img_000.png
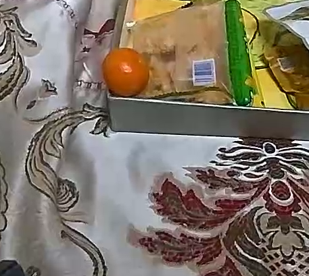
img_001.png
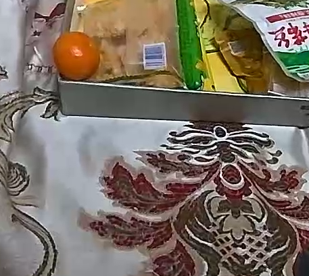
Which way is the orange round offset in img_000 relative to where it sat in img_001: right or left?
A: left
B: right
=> B
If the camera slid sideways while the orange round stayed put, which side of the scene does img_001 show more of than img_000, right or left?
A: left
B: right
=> B
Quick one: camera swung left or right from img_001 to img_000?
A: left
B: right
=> A
